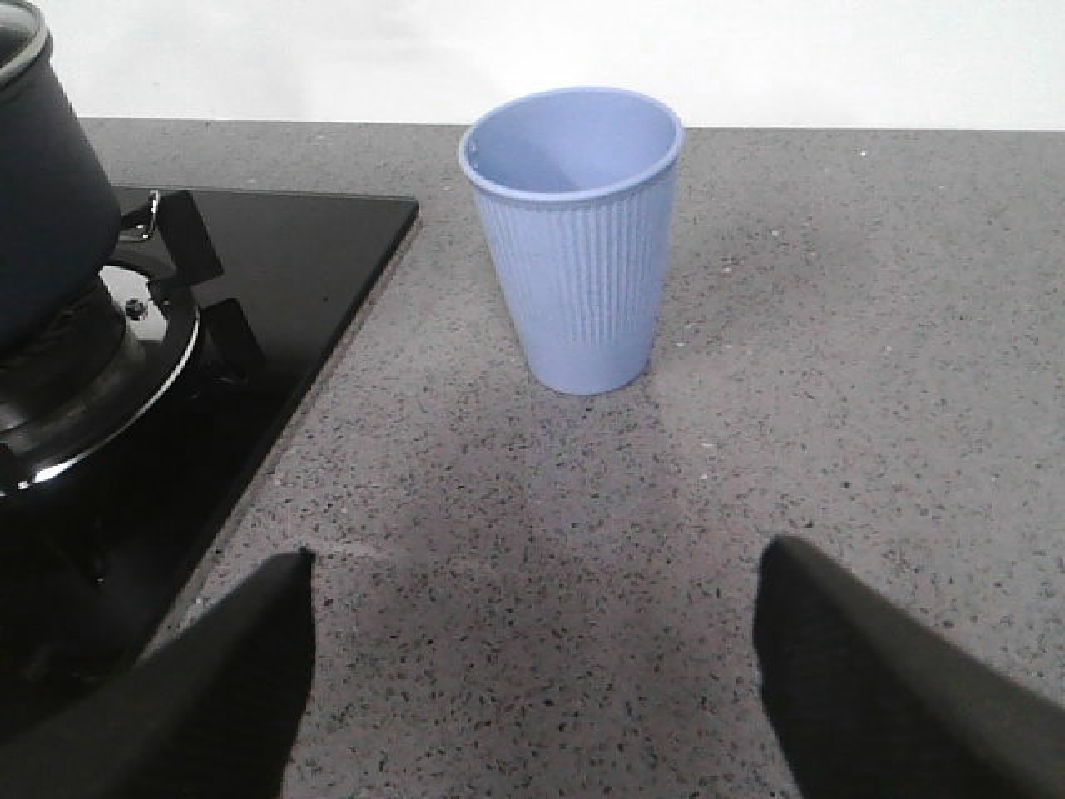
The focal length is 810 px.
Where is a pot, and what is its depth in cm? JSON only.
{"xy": [60, 217], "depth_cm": 32.2}
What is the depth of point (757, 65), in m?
0.485
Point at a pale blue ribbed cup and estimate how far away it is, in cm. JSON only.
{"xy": [571, 167], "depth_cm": 33.9}
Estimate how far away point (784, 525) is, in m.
0.297
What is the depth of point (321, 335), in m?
0.396
